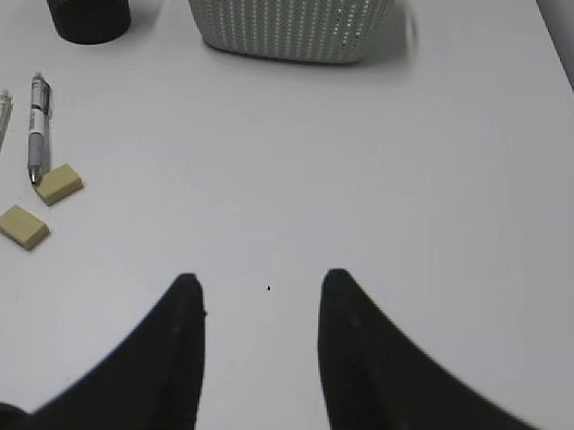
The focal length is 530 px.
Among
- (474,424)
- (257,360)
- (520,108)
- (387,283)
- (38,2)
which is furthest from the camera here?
(38,2)

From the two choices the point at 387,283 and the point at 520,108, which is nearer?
the point at 387,283

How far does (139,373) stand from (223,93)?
42.9 cm

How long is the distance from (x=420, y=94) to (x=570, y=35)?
7.95 inches

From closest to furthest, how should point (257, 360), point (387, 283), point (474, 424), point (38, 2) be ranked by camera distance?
point (474, 424) → point (257, 360) → point (387, 283) → point (38, 2)

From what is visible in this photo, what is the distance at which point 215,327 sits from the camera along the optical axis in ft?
1.145

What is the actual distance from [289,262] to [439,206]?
0.130 meters

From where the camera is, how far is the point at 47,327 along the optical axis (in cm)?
34.1

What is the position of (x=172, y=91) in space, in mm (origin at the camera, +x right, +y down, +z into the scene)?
(-104, -112, 480)

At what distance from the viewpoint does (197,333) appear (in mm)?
105

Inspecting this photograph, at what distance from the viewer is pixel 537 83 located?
1.705 ft

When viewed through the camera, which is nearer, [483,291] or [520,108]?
[483,291]

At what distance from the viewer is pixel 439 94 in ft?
1.647

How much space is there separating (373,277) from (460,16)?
0.351m

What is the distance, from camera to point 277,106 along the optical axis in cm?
47.9

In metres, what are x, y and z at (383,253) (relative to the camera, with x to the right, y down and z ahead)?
(0.070, 0.028, 0.391)

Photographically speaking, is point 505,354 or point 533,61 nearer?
point 505,354

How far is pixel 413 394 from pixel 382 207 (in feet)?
1.142

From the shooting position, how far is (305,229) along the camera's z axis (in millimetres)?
399

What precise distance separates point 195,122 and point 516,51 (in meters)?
0.335

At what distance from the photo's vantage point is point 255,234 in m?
0.394

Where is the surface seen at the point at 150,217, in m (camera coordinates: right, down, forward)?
(-0.102, 0.002, 0.396)

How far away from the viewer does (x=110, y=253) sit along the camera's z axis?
0.376m
